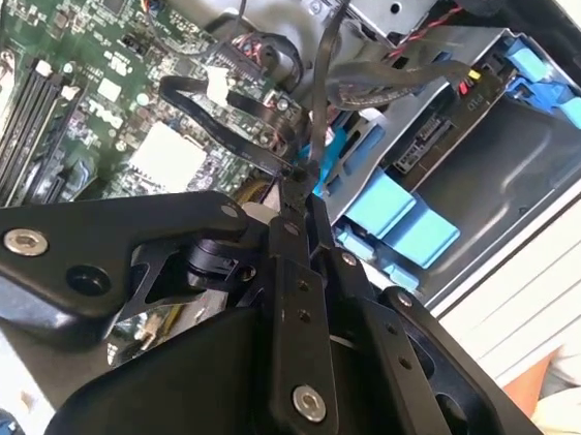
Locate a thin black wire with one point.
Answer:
(322, 93)

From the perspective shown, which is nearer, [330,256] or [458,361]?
[458,361]

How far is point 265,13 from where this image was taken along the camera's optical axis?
0.285m

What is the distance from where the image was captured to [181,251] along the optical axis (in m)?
0.102

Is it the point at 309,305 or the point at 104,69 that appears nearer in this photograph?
the point at 309,305

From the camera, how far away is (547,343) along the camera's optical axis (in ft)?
1.470

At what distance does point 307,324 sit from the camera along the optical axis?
0.081m

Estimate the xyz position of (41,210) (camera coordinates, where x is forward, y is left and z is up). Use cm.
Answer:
(7.6, 4.7, 0.1)

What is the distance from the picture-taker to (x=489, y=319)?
0.429 m

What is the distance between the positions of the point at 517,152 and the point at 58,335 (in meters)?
0.233

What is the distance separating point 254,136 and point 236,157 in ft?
0.078

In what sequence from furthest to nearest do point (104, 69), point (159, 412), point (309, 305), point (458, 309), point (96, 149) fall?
point (458, 309), point (96, 149), point (104, 69), point (309, 305), point (159, 412)

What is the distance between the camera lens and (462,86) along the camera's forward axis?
16.7 cm

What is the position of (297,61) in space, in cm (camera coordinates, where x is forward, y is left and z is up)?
(28.6, -0.5, 10.9)

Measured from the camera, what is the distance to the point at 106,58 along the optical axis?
0.929ft

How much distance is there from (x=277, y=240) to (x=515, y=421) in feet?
0.222

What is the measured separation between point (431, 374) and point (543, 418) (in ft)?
2.404

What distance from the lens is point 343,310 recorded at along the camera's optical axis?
10.2cm
